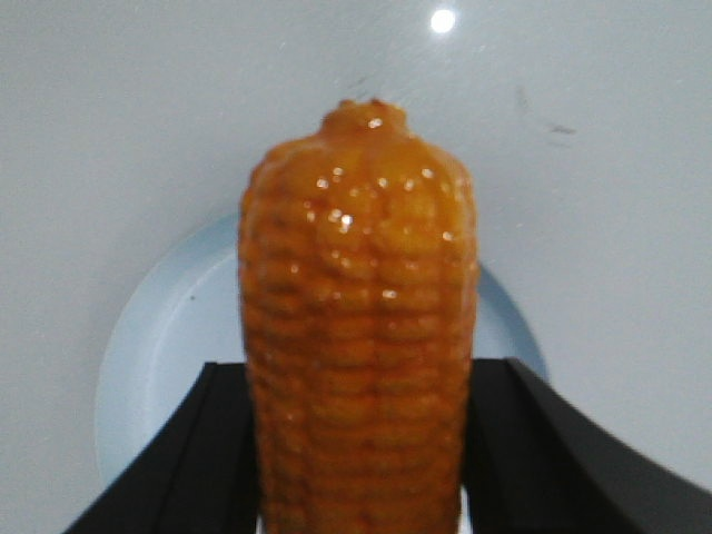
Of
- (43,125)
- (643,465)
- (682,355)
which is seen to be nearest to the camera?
(643,465)

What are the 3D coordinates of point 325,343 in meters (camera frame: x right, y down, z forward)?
(-0.004, 0.013, 0.081)

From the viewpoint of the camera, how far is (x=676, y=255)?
0.757 feet

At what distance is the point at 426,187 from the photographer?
0.083m

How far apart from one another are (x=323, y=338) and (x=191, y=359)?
17.7 centimetres

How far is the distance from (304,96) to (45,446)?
7.62 inches

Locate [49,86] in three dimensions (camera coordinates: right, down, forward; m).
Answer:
(-0.141, -0.078, 0.257)

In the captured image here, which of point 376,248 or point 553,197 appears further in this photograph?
point 553,197

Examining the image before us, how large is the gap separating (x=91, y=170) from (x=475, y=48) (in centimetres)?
18.2

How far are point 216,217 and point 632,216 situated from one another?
18.0 cm

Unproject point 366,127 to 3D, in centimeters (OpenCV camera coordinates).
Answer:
(0.2, -2.0, 8.6)

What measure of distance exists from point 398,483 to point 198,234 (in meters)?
0.183

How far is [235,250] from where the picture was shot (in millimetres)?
244

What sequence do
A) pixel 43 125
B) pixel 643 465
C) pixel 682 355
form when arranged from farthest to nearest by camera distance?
pixel 43 125 → pixel 682 355 → pixel 643 465

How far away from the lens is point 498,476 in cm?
8.3

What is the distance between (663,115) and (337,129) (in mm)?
205

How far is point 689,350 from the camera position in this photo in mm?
227

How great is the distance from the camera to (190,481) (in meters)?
0.080

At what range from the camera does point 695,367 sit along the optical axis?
0.226 m

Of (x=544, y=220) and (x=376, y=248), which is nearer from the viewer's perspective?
(x=376, y=248)

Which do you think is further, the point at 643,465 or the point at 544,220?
the point at 544,220

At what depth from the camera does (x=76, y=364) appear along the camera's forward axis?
0.808 feet

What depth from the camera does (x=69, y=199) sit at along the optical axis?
9.92 inches
